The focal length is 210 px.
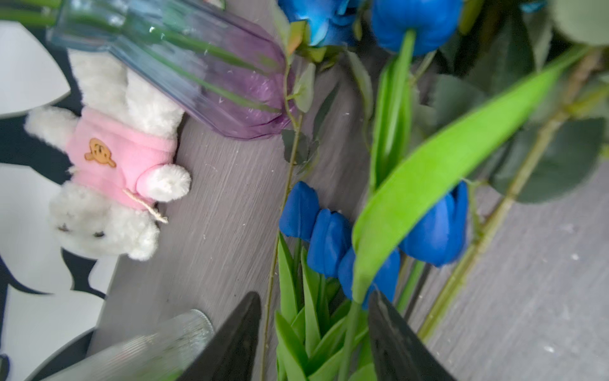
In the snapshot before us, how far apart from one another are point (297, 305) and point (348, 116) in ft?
0.477

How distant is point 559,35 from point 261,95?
0.157 meters

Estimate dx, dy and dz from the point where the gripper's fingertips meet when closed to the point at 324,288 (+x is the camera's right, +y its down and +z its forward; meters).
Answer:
(0.010, 0.021, 0.060)

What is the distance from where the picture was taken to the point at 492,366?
0.116 metres

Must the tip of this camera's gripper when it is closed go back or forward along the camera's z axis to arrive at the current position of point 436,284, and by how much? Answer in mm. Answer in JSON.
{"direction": "forward", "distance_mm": 38}

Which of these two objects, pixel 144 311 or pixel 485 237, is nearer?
pixel 485 237

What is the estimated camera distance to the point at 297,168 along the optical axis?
0.197 metres

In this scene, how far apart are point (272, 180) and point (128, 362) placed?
0.215m

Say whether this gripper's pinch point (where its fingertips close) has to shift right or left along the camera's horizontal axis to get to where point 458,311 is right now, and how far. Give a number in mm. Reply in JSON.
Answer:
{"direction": "right", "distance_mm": 88}

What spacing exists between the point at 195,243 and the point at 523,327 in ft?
1.007

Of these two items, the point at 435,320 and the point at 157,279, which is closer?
the point at 435,320

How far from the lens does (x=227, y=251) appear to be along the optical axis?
0.239 m

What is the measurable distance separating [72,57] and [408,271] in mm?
412

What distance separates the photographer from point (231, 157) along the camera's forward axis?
25.2 centimetres

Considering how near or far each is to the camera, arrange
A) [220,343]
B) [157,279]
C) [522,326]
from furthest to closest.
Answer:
1. [157,279]
2. [522,326]
3. [220,343]

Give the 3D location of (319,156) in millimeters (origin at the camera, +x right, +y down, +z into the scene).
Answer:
(8, -22, 186)

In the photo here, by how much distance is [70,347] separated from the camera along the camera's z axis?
17.06 inches

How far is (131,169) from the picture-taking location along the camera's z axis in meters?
0.276

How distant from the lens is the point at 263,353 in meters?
0.194

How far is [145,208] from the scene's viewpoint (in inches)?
11.83

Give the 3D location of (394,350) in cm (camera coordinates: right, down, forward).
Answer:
(2.6, 4.8, 6.5)

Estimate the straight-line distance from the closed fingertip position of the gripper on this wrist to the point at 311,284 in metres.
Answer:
0.057

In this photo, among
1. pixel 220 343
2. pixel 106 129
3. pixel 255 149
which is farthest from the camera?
pixel 106 129

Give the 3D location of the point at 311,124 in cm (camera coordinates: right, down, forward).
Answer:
(0.1, -5.0, 19.3)

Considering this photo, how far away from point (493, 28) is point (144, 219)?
40.2 centimetres

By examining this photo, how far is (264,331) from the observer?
20.3cm

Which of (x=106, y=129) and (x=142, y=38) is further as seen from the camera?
(x=106, y=129)
